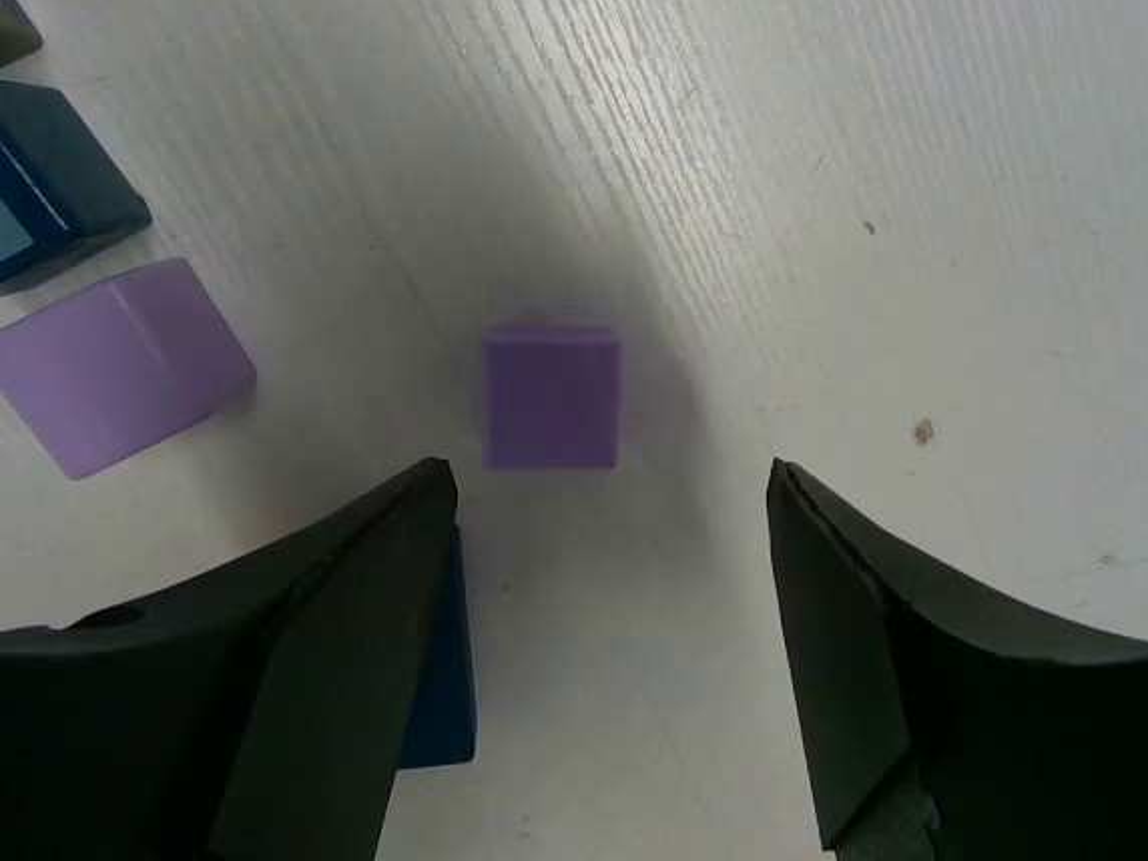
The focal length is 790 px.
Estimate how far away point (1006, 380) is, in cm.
20.0
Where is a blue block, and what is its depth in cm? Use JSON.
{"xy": [444, 715], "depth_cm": 18.9}
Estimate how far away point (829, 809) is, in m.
0.10
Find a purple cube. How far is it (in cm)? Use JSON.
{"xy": [550, 374], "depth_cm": 16.9}
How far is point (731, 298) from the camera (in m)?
0.18
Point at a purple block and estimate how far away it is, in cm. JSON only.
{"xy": [131, 360], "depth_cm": 14.1}
